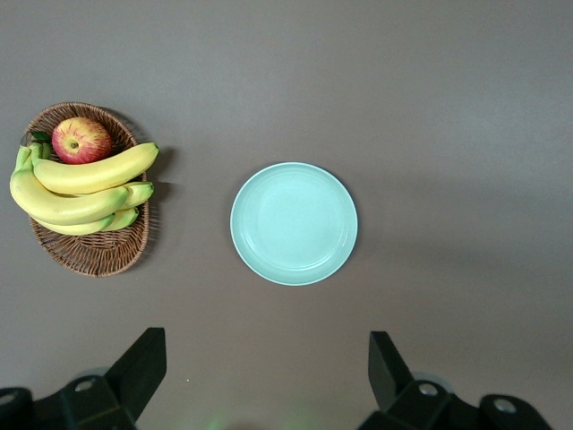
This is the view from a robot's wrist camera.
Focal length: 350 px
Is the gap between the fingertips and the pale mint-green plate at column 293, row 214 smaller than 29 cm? No
